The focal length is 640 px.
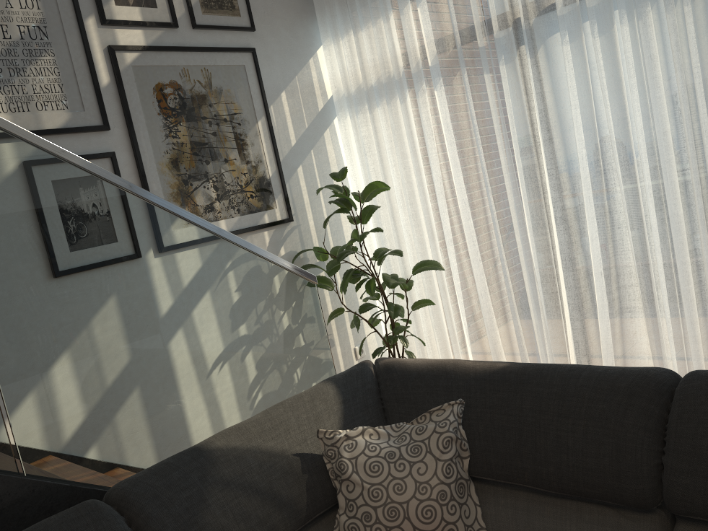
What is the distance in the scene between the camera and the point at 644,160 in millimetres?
2805

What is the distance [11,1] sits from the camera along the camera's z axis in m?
2.67

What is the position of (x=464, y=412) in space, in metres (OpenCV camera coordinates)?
(0.30, 0.39, 1.71)

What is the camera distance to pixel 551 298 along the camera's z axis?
3256mm

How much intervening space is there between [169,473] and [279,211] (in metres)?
2.24

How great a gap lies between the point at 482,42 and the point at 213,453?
241 centimetres

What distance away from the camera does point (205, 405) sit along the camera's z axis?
189 cm

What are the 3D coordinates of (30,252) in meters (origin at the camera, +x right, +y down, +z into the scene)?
(-0.80, -0.03, 1.57)

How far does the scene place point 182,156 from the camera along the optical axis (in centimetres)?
320

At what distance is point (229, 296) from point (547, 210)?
1.92 metres

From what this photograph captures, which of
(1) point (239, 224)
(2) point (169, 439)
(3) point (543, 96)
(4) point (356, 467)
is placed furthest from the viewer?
(1) point (239, 224)

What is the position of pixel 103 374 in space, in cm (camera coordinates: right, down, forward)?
(-66, 29, 168)

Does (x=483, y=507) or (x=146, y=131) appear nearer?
(x=483, y=507)

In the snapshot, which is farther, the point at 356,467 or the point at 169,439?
the point at 169,439

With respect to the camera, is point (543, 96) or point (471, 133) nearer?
point (543, 96)

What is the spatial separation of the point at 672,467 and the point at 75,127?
262cm

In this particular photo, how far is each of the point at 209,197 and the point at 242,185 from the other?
225 mm

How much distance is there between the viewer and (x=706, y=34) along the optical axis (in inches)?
102

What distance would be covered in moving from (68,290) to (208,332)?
43 cm

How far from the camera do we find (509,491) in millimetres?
1618

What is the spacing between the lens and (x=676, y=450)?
1.33 m

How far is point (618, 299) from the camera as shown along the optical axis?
3.09 metres

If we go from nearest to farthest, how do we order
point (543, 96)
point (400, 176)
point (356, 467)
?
1. point (356, 467)
2. point (543, 96)
3. point (400, 176)
